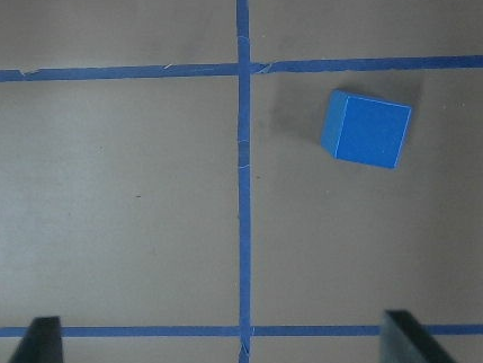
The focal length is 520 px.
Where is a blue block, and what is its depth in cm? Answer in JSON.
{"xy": [367, 129], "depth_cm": 39.3}
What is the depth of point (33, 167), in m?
0.462
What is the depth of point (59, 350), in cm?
14.3
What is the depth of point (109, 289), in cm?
47.9
